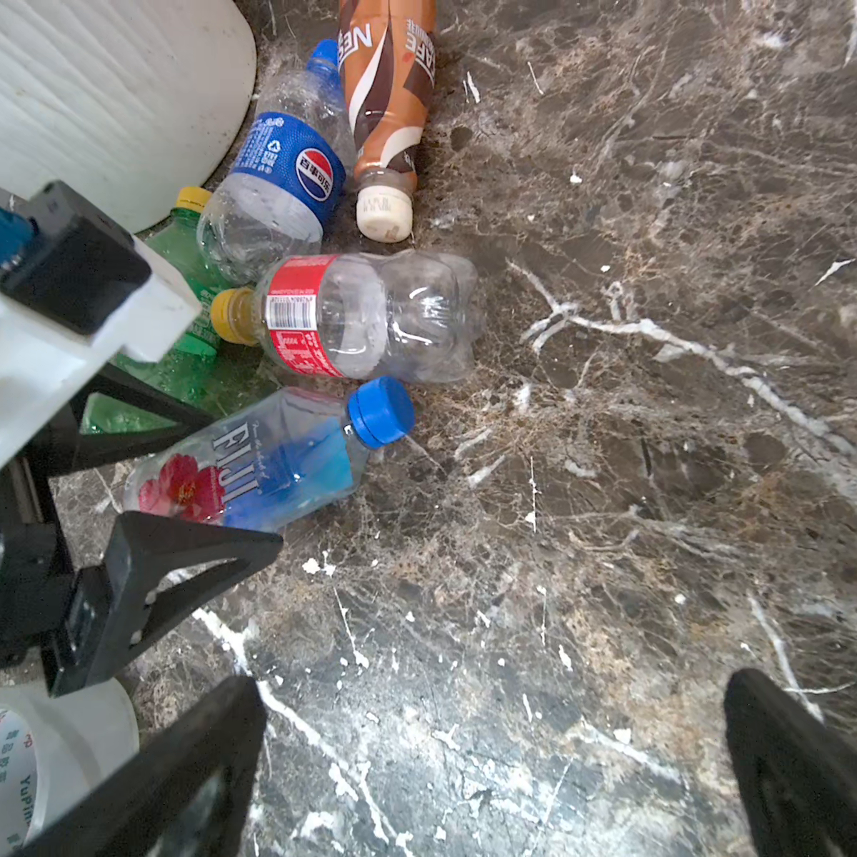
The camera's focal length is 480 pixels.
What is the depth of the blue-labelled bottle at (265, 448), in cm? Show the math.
Physical size ≈ 5.7 cm
Opposite edges: (245, 409), (300, 517)
Size in pixels = √((300 − 245)² + (517 − 409)²) = 121 px
Depth = focal length × physical size / size in pixels = 480 × 5.7 / 121 = 22.6 cm
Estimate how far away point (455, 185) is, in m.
0.296
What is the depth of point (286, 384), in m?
0.304
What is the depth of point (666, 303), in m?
0.237
